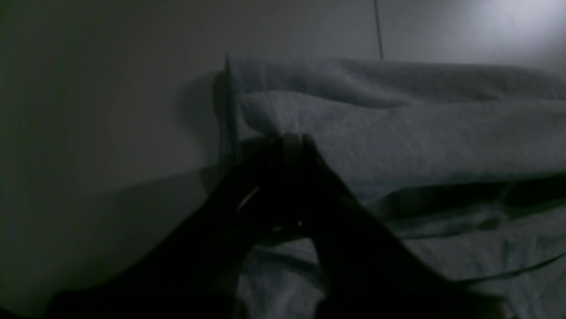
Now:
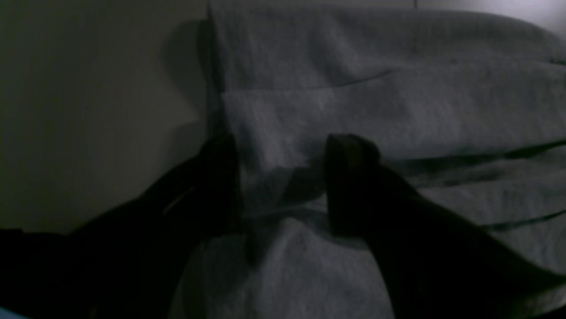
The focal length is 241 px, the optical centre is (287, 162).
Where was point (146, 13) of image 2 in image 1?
[130, 101]
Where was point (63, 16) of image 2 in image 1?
[52, 108]
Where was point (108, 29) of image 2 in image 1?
[94, 117]
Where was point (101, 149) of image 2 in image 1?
[83, 234]
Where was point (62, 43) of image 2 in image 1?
[50, 133]
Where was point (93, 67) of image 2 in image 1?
[78, 154]
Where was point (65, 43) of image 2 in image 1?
[52, 133]
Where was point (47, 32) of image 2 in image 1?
[37, 124]
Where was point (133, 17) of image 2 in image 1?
[118, 105]
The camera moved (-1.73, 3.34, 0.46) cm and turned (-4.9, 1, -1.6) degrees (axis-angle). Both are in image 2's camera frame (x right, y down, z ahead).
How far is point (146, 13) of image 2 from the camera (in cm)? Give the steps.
Match in image 1: (130, 101)
Lens distortion: small
Corrected for the turn = (130, 101) rotated by (4.9, -1, 1.6) degrees = (122, 73)
Shift in y = 73 - 13 = 60 px
Pixels from centre = 73 - 162 = -89 px
Depth = (focal length × move down - pixels from centre × move ahead) / shift = (241 × 3.34 - (-89) × 0.46) / 60 = (804.94 - (-40.94)) / 60 = 845.88 / 60 = 14.1 cm
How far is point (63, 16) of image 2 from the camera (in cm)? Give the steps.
Match in image 1: (52, 108)
Lens distortion: small
Corrected for the turn = (52, 108) rotated by (4.9, -1, 1.6) degrees = (40, 78)
Shift in y = 78 - 16 = 62 px
Pixels from centre = 78 - 162 = -84 px
Depth = (focal length × move down - pixels from centre × move ahead) / shift = (241 × 3.34 - (-84) × 0.46) / 62 = (804.94 - (-38.64)) / 62 = 843.58 / 62 = 13.6 cm
